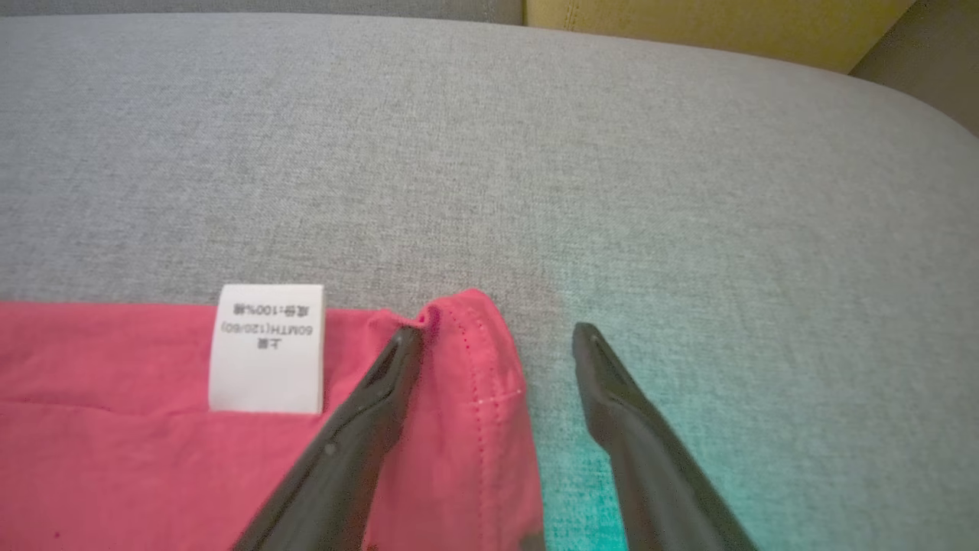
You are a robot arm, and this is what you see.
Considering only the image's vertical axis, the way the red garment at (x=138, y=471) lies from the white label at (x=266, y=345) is down.
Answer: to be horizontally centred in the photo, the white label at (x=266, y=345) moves right.
